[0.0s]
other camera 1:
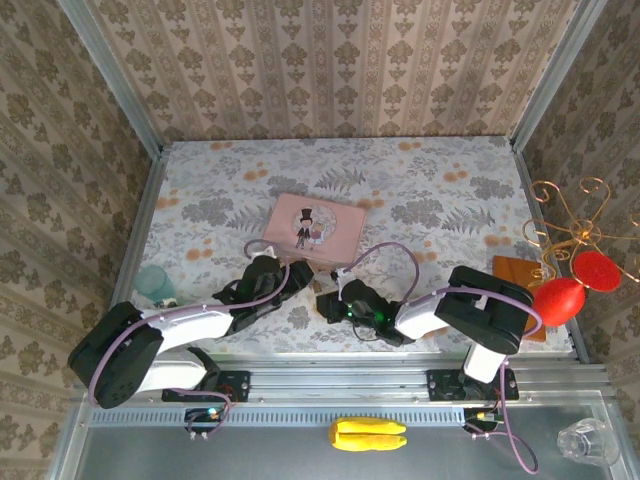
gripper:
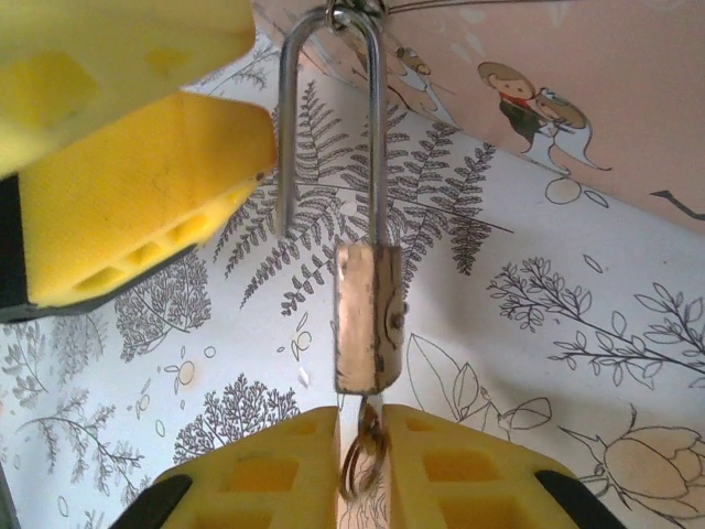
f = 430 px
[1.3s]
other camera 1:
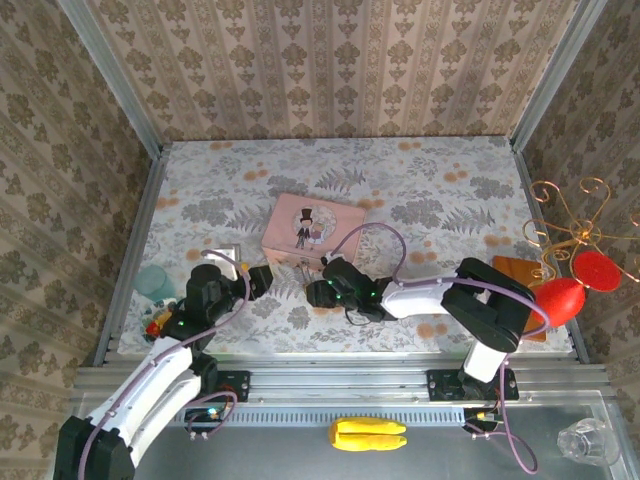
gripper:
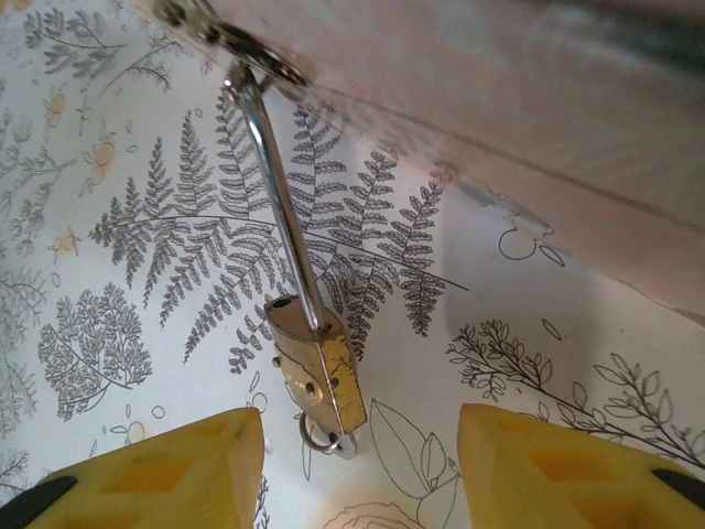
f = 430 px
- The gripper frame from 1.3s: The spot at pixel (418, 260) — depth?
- 0.115 metres
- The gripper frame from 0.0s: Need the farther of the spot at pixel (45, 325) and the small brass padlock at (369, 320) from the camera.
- the spot at pixel (45, 325)
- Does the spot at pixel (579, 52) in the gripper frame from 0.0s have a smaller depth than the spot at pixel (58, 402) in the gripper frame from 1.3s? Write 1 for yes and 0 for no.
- 1
